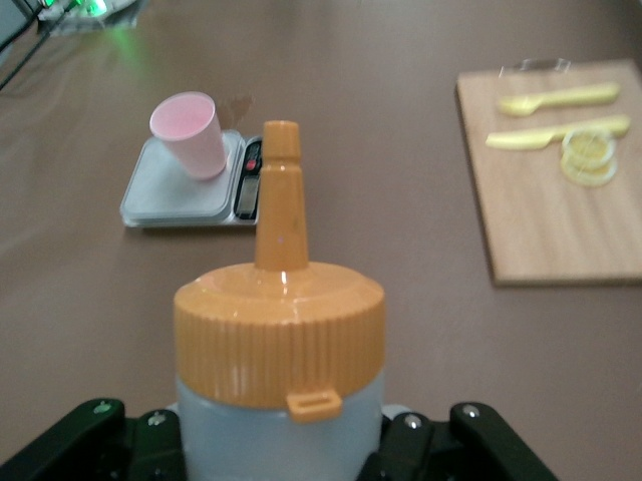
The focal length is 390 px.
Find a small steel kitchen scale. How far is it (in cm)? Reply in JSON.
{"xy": [164, 197], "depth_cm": 49.7}
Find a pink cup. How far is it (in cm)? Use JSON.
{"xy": [184, 122], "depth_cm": 47.4}
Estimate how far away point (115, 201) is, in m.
0.55
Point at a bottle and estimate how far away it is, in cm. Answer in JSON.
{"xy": [279, 333], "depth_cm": 7.6}
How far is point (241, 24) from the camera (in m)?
0.75
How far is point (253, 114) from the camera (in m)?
0.61
